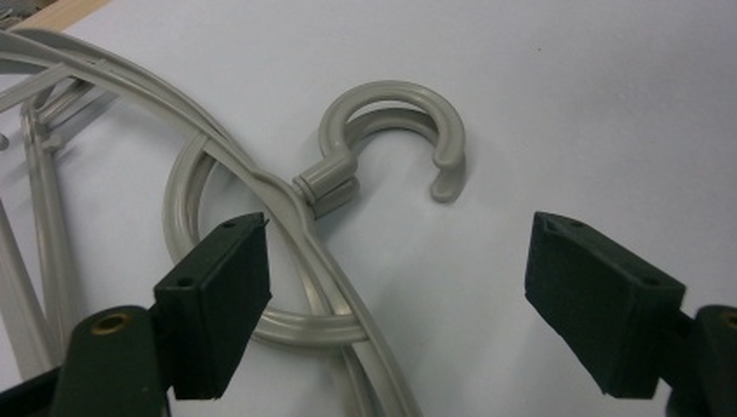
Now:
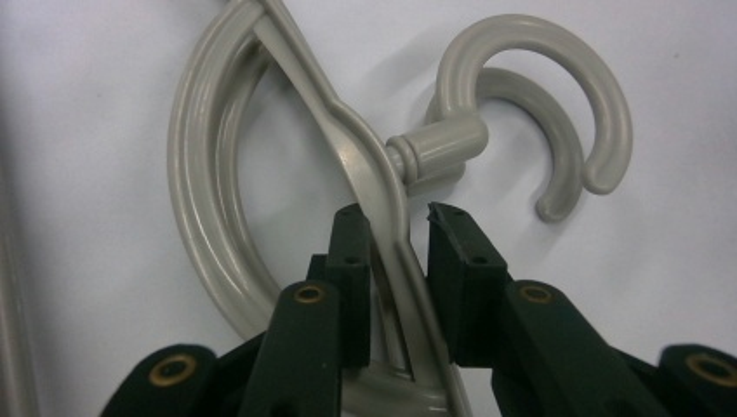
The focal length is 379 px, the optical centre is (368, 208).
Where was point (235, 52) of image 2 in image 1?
[190, 163]
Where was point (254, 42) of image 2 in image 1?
[204, 154]
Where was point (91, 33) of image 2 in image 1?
[118, 179]
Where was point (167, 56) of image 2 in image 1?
[160, 179]
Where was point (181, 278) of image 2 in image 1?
hidden
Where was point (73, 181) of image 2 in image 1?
[105, 266]
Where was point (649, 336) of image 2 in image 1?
hidden
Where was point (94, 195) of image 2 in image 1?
[117, 271]
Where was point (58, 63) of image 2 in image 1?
[100, 201]
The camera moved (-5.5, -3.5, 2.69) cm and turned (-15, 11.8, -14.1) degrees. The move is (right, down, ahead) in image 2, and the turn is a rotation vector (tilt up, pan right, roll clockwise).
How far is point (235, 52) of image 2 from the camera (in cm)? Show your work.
Same point in image 1: (190, 163)
Lens distortion: small
With the camera's turn undone = (190, 163) rotated by (15, -11.8, 14.1) degrees = (95, -22)
Disparity in x = 95 − 235 = -140 px
Pixels from centre = 95 − 368 = -273 px
Depth = (focal length × move right − pixels from centre × move ahead) ÷ disparity = (379 × (-5.5) − (-273) × 2.69) ÷ (-140) = (-2084.5 − (-734.37)) ÷ (-140) = -1350.13 ÷ (-140) = 9.6 cm
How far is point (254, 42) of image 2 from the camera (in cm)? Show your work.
Same point in image 1: (204, 154)
Lens distortion: small
With the camera's turn undone = (204, 154) rotated by (15, -11.8, 14.1) degrees = (115, -28)
Disparity in x = 115 − 254 = -139 px
Pixels from centre = 115 − 368 = -253 px
Depth = (focal length × move right − pixels from centre × move ahead) ÷ disparity = (379 × (-5.5) − (-253) × 2.69) ÷ (-139) = (-2084.5 − (-680.57)) ÷ (-139) = -1403.93 ÷ (-139) = 10.1 cm
